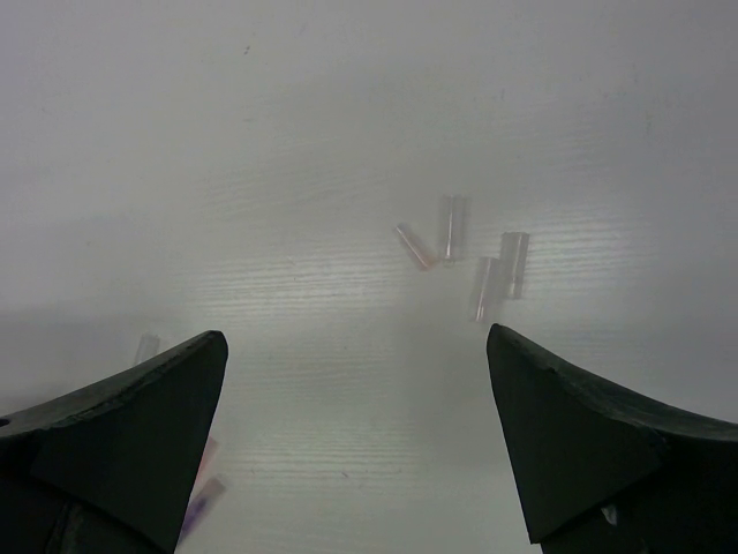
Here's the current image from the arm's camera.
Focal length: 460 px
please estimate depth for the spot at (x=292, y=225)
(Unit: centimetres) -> 31 cm.
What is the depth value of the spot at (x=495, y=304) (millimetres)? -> 275 mm.
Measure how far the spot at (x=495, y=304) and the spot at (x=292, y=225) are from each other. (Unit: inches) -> 6 in.
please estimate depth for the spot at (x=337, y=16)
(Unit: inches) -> 12 in.
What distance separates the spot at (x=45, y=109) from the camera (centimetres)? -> 36 cm.
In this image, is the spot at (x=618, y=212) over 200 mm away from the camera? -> Yes.
